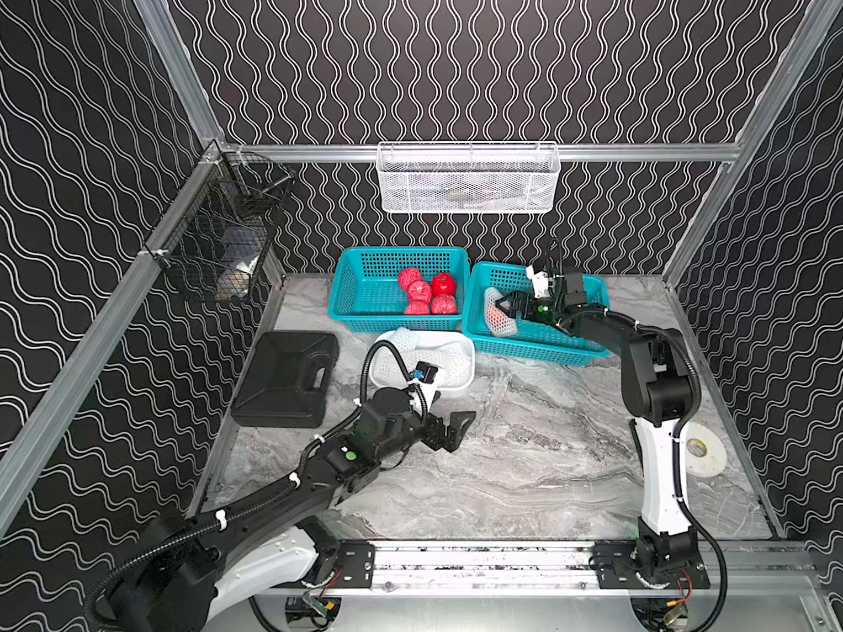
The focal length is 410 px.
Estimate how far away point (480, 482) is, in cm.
86.1
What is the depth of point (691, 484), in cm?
85.7
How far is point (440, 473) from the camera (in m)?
0.871
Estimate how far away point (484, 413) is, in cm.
95.3
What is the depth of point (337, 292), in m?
1.056
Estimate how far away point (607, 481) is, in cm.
86.2
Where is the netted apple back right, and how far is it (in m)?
(408, 276), 1.137 m
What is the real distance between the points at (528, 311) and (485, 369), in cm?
18.6
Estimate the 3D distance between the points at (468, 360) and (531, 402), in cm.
17.8
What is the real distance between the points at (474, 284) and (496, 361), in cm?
20.7
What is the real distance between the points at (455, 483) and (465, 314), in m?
0.382
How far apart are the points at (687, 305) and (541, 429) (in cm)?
61.9
